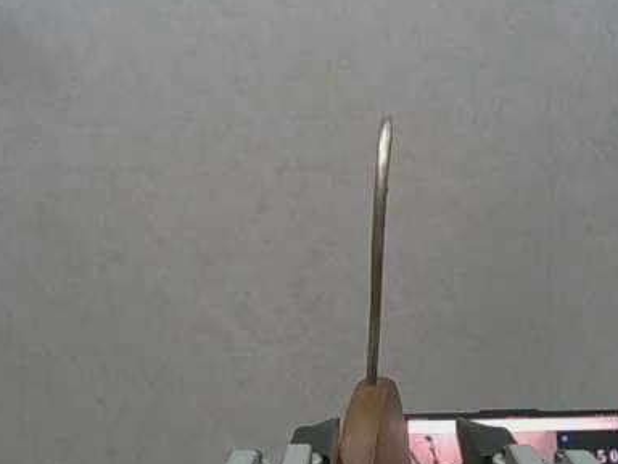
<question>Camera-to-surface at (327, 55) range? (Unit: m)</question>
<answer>1.136m</answer>
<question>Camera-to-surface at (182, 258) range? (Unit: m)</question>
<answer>1.127m</answer>
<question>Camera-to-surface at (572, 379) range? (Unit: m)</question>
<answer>1.067m</answer>
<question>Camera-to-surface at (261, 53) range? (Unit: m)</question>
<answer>1.143m</answer>
